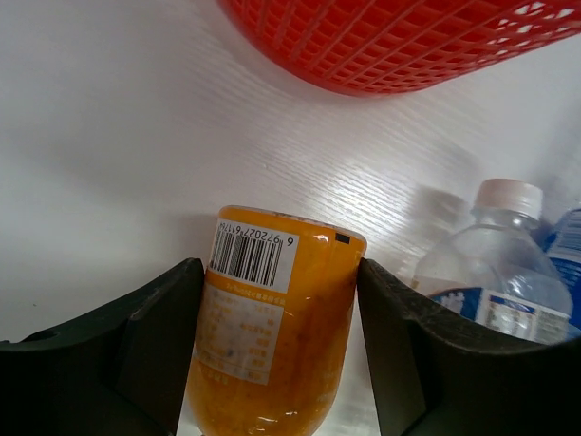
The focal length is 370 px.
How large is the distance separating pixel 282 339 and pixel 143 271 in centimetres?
8.8

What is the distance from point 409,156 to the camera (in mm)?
216

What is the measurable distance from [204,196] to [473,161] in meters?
0.163

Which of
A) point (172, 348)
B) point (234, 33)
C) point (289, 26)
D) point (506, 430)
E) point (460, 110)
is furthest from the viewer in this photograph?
point (460, 110)

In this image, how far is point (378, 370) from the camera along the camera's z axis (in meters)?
0.113

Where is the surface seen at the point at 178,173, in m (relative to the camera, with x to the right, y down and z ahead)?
(-0.055, -0.022, 0.181)

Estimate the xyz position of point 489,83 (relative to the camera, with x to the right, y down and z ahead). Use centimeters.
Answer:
(12.5, -8.5, 23.2)

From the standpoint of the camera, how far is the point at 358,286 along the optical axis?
5.66 inches

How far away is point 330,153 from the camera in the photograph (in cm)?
20.3

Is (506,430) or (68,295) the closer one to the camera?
(506,430)

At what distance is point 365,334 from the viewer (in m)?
0.133

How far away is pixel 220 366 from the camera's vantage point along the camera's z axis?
123mm

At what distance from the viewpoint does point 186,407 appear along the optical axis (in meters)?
0.178

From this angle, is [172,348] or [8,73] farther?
[8,73]

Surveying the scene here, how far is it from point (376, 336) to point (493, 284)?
74mm

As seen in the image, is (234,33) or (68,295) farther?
(234,33)

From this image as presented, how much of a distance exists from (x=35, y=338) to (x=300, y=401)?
0.082 m

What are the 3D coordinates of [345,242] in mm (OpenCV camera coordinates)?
(19, 9, 129)

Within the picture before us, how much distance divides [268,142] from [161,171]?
0.181ft

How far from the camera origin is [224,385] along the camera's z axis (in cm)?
12.2

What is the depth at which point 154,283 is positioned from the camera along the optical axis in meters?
0.114

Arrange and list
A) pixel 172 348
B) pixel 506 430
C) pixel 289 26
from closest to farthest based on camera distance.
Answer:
pixel 506 430 < pixel 172 348 < pixel 289 26

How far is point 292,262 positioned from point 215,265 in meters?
0.030
